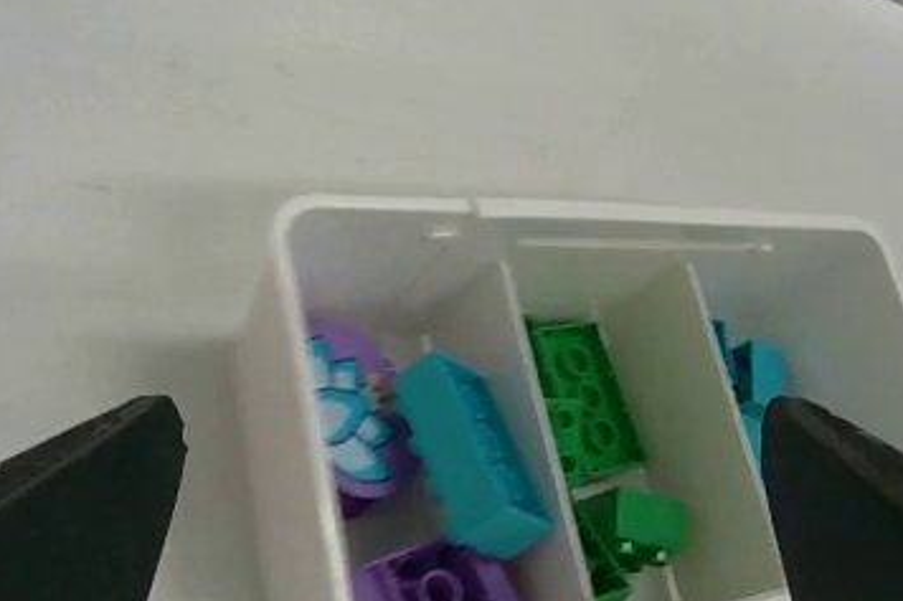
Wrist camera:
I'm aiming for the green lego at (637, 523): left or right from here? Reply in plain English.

The side of the gripper that the green lego at (637, 523) is on is the right.

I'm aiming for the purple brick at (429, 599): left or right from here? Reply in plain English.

The side of the gripper that the purple brick at (429, 599) is on is the left.

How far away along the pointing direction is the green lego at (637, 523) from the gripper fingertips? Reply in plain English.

Along where the gripper points, the separation between its tips and the green lego at (637, 523) is 8.6 cm.

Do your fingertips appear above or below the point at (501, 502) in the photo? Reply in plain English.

In the photo, the fingertips are above the point at (501, 502).

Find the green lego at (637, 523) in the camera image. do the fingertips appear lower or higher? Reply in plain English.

The fingertips are higher in the camera image.

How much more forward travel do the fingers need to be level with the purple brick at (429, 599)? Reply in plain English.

Measured along the approach axis, the fingertips are short of the purple brick at (429, 599) by 4.4 cm.

